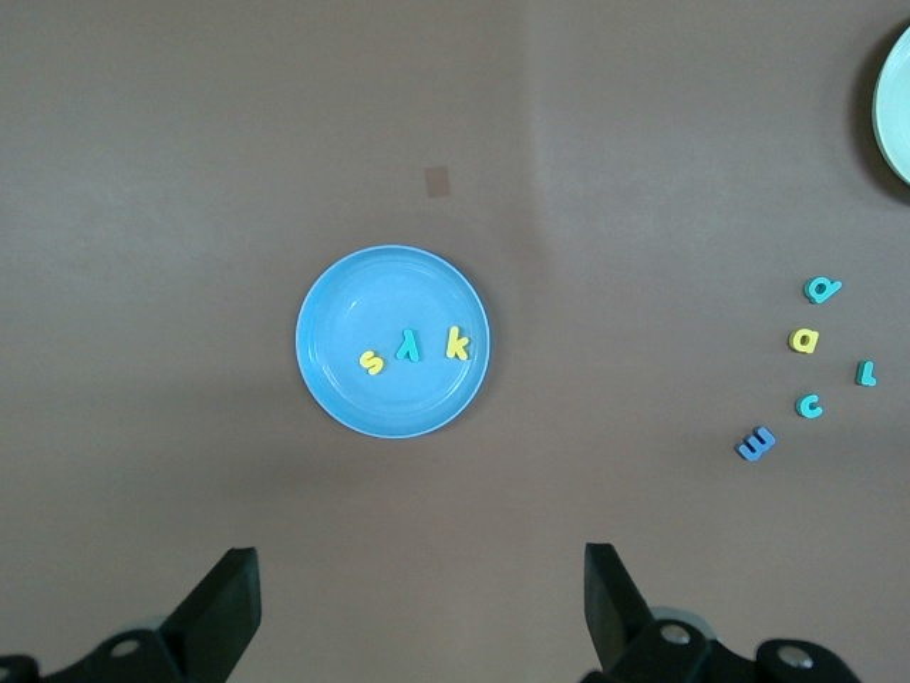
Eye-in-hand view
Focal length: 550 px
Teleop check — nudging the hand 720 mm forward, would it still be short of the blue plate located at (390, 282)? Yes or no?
no
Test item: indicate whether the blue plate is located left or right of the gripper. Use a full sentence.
Horizontally, the blue plate is offset from the gripper to the left.
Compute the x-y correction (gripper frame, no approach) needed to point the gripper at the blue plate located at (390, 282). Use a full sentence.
The alignment correction needed for the blue plate located at (390, 282) in the end effector's frame is 62 mm left and 93 mm up.
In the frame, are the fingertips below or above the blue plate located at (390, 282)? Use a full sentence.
The fingertips appear below the blue plate located at (390, 282) in the frame.
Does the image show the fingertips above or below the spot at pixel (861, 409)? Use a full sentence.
The fingertips appear below the spot at pixel (861, 409) in the image.
